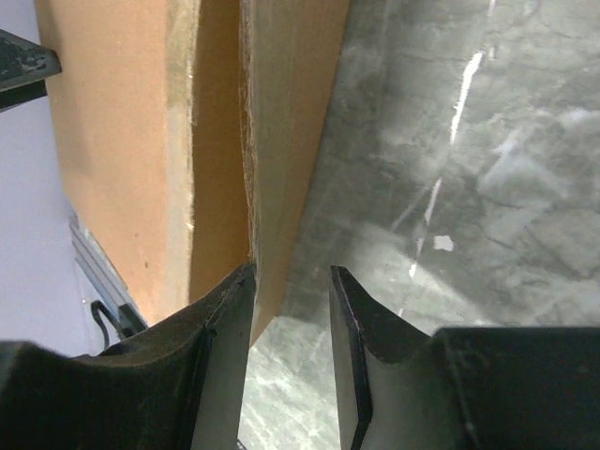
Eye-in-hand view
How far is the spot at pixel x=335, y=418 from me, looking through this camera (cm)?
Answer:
22.4 centimeters
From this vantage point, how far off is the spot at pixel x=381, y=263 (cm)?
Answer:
17.0 centimeters
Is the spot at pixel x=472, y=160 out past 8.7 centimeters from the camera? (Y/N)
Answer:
Y
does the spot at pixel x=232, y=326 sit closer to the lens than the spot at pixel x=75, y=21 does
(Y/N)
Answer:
Y
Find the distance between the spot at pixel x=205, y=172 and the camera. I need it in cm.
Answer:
14.1 centimeters
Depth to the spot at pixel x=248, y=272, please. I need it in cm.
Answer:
13.5 centimeters
